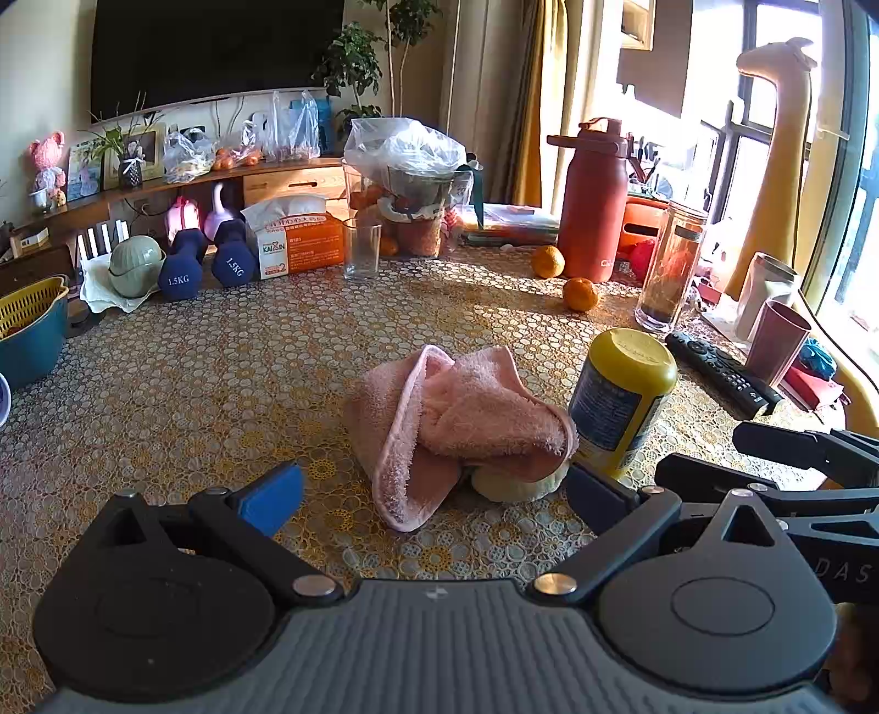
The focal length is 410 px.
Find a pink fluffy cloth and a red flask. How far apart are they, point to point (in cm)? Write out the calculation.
Pink fluffy cloth: at (422, 417), depth ≈ 27.6 cm
Red flask: at (596, 189), depth ≈ 54.4 cm
Gap across the image ≈ 39.1 cm
Depth gap = 54.4 − 27.6 = 26.8 cm
Total distance = √(gap across the image² + depth gap²) = √(39.1² + 26.8²) = 47.4 cm
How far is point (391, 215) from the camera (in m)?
0.599
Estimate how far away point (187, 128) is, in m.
1.343
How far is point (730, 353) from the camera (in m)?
0.483
